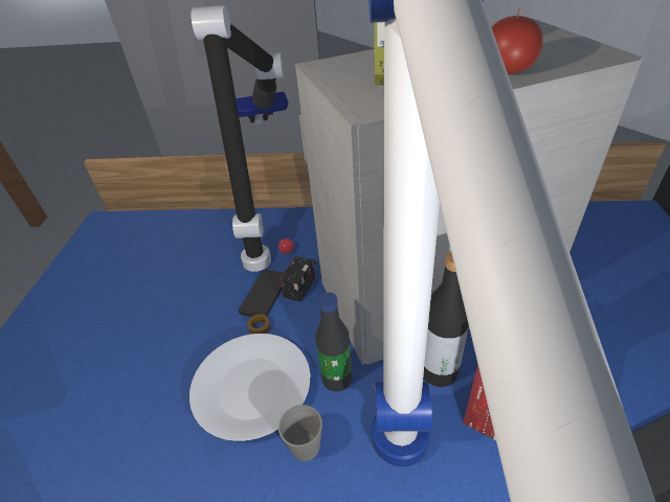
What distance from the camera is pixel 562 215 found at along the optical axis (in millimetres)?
816

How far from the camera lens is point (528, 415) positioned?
7.67 inches

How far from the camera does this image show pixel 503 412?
0.206 meters

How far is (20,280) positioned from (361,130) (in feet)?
7.220

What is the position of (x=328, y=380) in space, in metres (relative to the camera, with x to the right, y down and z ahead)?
(-0.013, 0.242, 0.837)

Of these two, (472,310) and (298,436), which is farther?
(298,436)

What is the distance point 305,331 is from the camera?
3.185ft

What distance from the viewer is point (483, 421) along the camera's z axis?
754 millimetres

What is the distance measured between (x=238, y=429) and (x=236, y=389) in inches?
3.47

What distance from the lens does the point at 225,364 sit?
35.79 inches

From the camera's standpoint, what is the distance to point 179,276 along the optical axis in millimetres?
1127

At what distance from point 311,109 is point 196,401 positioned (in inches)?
22.41

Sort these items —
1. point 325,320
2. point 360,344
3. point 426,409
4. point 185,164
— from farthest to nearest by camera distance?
1. point 185,164
2. point 360,344
3. point 325,320
4. point 426,409

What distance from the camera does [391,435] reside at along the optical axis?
727mm

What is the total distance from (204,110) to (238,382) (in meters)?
1.524

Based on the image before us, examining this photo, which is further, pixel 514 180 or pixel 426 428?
pixel 426 428

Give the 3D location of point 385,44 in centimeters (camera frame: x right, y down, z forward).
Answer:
(4.2, -17.1, 36.8)

